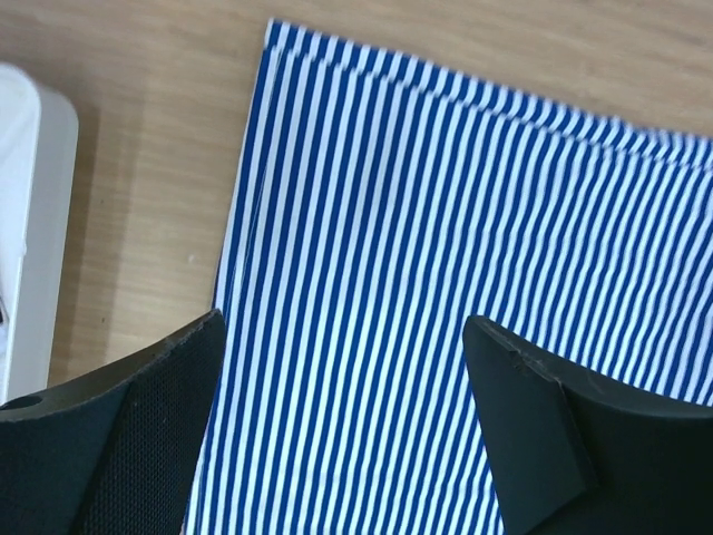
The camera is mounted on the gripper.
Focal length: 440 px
1. Is the striped cloth @ (417,195) less than 8cm from the gripper's fingertips? (Y/N)
N
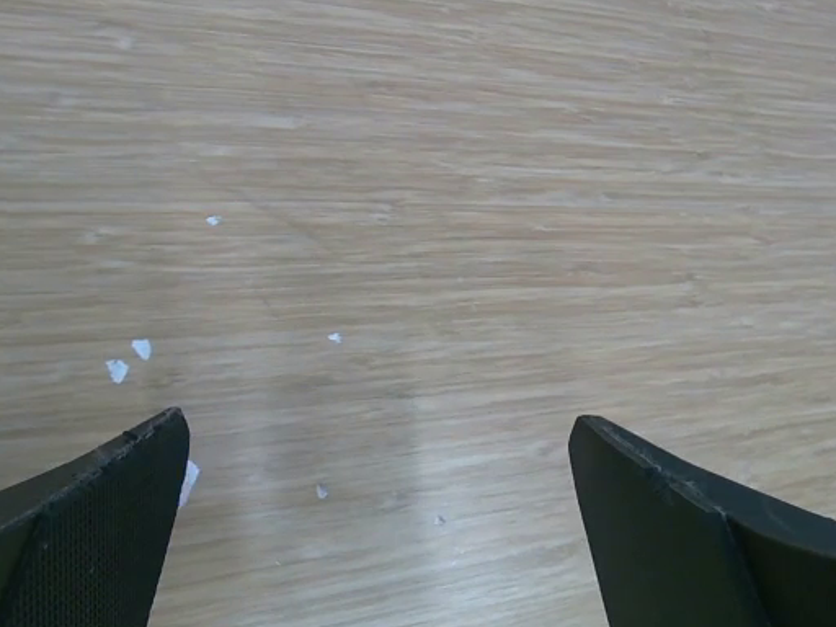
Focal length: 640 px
2. Is the small white scrap @ (116,366) less than 6cm from the gripper's fingertips? (Y/N)
N
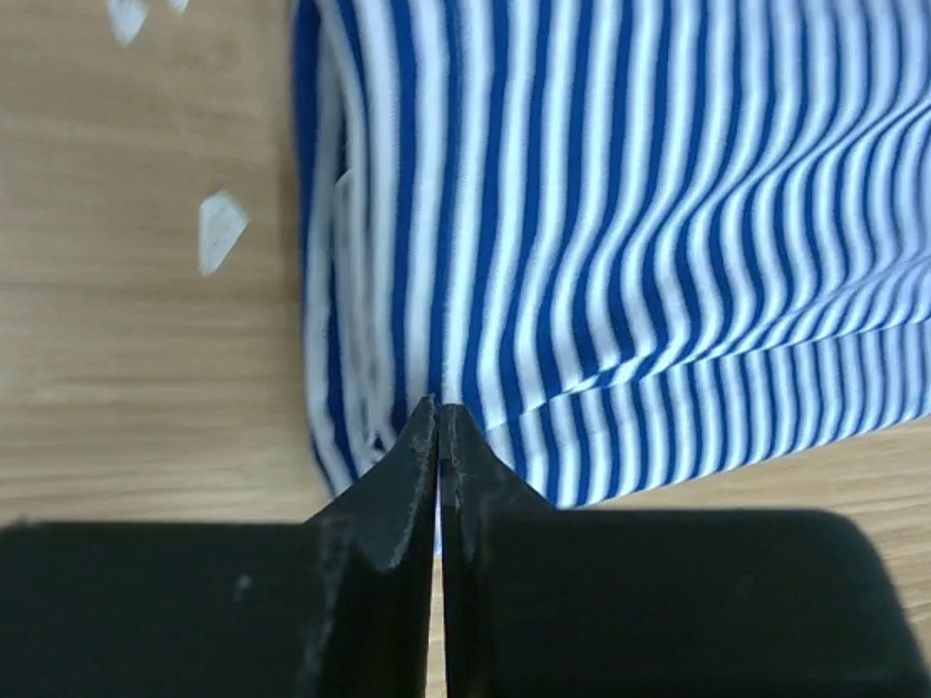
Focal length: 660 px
3. Is the striped cloth @ (647,186) less than 3cm from the gripper's fingertips? (Y/N)
N
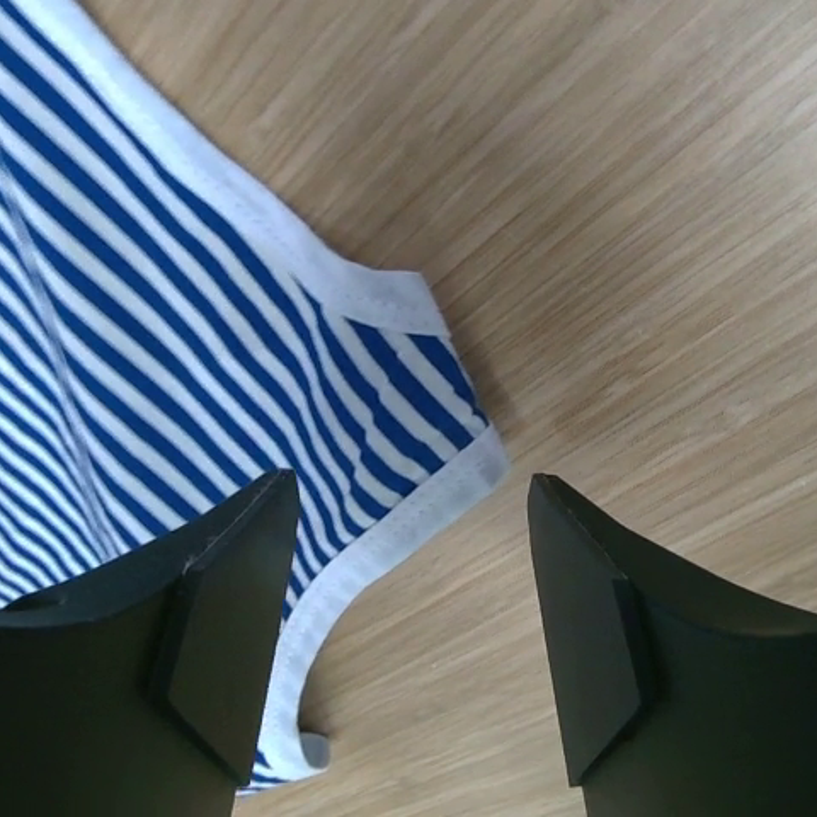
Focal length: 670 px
4. Is the striped cloth @ (118,336) less than 4cm from the gripper's fingertips? (Y/N)
N
